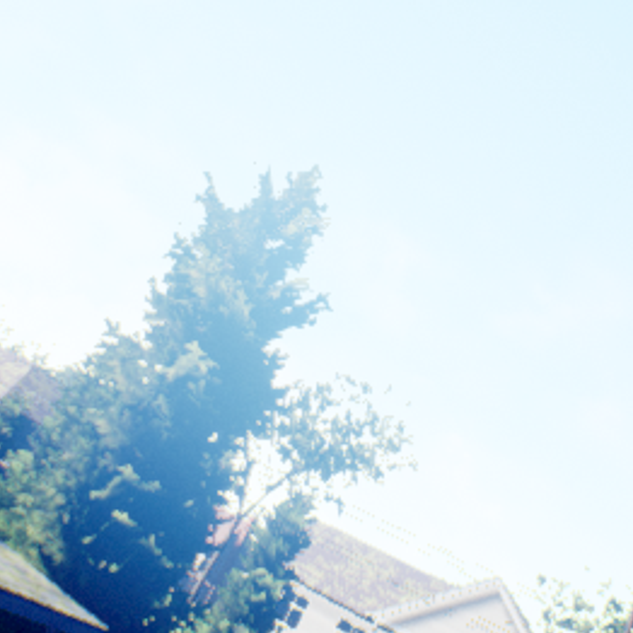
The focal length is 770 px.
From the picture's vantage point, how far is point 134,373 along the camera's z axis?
18.7 metres

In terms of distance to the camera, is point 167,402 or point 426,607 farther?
point 426,607

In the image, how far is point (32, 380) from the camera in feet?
225

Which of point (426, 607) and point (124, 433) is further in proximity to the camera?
point (426, 607)

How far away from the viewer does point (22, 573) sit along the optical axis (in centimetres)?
1618

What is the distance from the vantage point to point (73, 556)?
18.7m

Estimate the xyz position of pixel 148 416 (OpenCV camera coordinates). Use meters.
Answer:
(-4.28, 2.47, 20.13)

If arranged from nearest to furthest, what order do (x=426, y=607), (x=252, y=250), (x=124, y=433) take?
(x=124, y=433)
(x=252, y=250)
(x=426, y=607)

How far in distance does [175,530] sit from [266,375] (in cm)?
420

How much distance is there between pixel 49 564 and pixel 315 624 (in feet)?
105

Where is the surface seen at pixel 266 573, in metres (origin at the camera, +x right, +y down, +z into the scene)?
(-2.45, 12.55, 39.91)

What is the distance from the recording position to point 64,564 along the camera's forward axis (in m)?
18.9

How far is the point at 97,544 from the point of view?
1949 cm

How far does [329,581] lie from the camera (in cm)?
5005

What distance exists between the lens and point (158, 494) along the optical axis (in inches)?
736

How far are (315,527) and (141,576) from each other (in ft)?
124

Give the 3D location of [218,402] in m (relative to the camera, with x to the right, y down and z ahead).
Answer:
(-2.64, 2.23, 21.24)

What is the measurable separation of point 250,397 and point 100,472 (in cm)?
402

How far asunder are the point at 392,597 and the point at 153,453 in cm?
3426

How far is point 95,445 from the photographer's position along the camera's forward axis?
19.4 m

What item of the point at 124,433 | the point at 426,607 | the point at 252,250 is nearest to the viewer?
the point at 124,433

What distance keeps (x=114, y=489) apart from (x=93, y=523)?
4.08 ft
